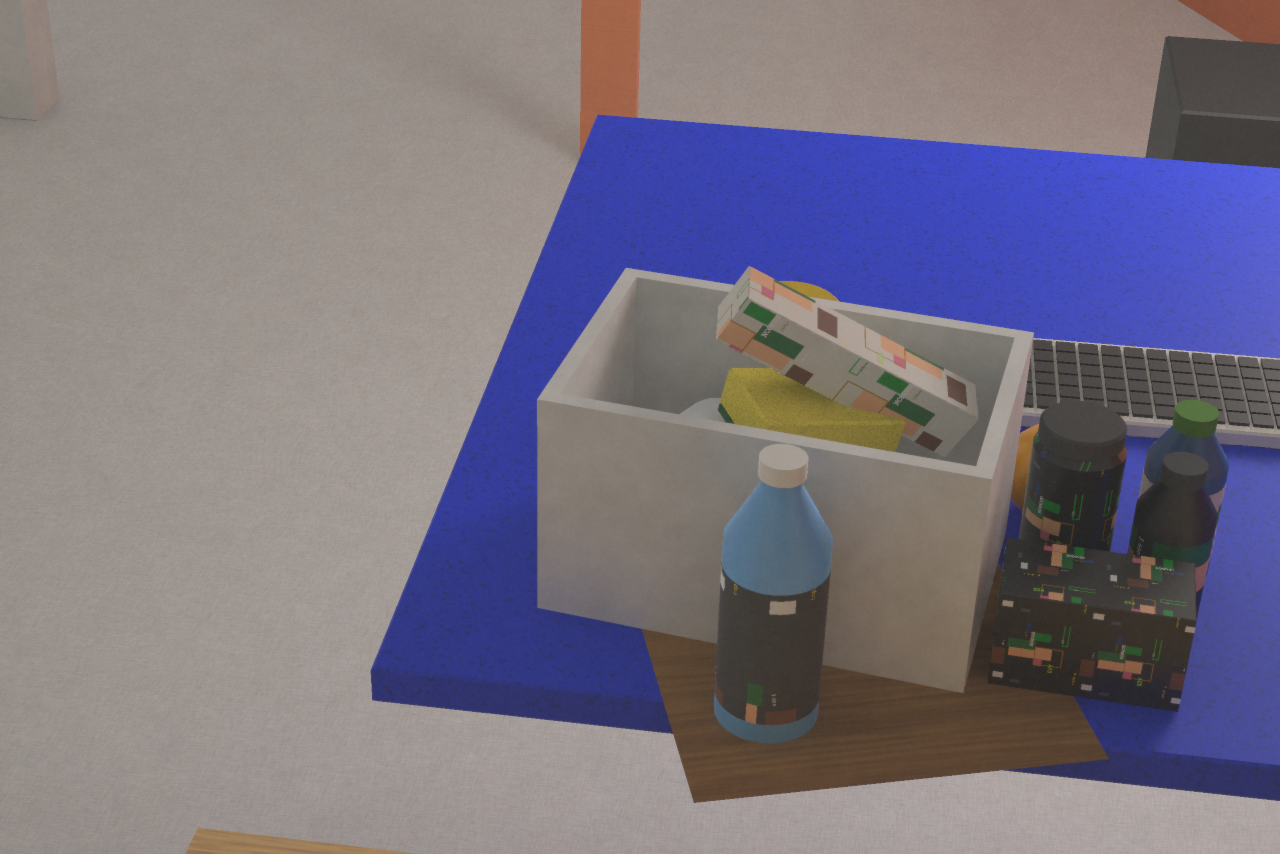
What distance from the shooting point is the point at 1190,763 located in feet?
4.394

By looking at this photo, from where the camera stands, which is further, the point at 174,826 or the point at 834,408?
the point at 174,826

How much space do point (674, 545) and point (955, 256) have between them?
0.653m

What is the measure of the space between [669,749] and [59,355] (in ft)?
4.566

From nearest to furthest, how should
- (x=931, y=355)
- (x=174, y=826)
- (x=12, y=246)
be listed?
1. (x=931, y=355)
2. (x=174, y=826)
3. (x=12, y=246)

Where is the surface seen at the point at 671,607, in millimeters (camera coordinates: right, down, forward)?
(22, 123, 1422)

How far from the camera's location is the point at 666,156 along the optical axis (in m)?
2.117

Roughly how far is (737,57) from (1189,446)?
10.889ft

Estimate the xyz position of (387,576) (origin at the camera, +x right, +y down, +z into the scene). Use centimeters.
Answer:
(-35.7, 21.1, 293.7)

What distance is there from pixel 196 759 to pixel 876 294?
118.2cm

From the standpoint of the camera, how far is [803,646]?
51.32 inches

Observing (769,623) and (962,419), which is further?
(962,419)

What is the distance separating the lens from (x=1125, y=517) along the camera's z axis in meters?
1.572

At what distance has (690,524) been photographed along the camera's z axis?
1.382 metres

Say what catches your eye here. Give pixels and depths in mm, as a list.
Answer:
- bottle [773,605]: 1281 mm
- box [845,360]: 1399 mm

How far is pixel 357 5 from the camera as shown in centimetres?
487.8

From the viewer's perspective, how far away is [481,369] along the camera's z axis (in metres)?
3.440

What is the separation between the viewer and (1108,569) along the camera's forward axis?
138.1cm
